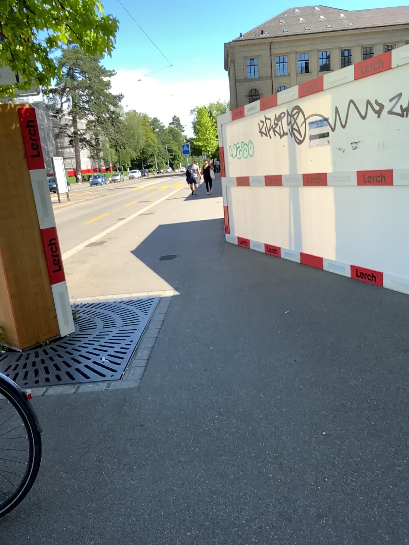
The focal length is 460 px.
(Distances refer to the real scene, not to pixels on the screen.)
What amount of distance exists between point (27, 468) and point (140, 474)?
1.67ft

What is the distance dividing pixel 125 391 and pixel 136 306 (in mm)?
1939

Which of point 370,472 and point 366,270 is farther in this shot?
point 366,270

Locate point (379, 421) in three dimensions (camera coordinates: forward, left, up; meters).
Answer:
(2.32, -0.88, -0.77)

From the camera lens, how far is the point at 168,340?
3707mm

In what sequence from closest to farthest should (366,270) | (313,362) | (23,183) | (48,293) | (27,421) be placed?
(27,421) → (313,362) → (23,183) → (48,293) → (366,270)

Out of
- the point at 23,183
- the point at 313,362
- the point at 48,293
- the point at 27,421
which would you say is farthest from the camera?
the point at 48,293

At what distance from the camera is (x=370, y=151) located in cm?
428

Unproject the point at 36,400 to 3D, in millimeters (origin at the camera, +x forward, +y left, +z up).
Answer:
(2945, 1092, -836)

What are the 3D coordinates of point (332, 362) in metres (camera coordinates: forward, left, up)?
(3.01, -0.84, -0.60)

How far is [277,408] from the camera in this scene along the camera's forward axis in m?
2.53

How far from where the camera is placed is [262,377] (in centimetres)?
292

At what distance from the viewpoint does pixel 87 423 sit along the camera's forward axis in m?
2.61

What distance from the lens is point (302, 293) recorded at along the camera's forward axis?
177 inches

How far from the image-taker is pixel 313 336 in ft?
11.4

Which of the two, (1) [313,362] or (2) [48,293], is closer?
(1) [313,362]

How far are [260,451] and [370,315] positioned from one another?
2.00m

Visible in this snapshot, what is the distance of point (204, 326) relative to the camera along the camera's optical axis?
394 cm

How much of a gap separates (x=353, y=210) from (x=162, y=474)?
11.5 feet

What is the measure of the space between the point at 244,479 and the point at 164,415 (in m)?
0.72

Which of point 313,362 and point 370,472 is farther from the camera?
point 313,362

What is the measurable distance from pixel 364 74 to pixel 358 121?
42 cm

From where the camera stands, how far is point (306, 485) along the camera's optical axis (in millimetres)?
1933
